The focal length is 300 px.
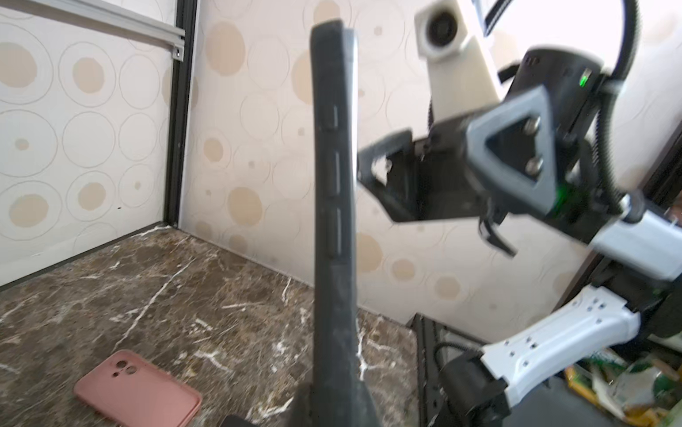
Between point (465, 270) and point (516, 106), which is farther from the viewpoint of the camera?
point (465, 270)

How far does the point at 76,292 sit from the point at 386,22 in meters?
0.751

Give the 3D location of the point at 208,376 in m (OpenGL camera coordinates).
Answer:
(-0.203, -0.235, -0.437)

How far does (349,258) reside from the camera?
0.071 m

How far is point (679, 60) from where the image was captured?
0.540 metres

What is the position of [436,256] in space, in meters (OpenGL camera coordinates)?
(0.226, -0.097, -0.716)

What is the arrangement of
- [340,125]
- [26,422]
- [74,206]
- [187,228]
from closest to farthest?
[340,125] < [26,422] < [74,206] < [187,228]

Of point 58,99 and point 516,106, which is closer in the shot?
point 516,106

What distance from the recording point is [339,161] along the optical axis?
0.075 m

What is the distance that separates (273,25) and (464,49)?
1.926 ft

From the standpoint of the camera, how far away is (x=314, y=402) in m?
0.066

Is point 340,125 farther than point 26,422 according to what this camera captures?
No

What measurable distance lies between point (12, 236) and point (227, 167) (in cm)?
42.2

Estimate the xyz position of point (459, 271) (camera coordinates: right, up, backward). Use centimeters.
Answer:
(28.0, -12.9, -71.2)

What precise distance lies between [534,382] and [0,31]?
0.862m

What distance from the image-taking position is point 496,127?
0.505 ft

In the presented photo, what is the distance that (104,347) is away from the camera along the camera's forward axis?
1.405ft

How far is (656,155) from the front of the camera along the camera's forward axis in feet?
1.896

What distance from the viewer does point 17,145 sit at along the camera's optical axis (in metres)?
0.467

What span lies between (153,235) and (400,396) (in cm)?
65.3

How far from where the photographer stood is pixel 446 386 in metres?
0.420

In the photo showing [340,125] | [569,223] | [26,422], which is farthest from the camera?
[26,422]

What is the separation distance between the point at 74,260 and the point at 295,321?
44.7cm
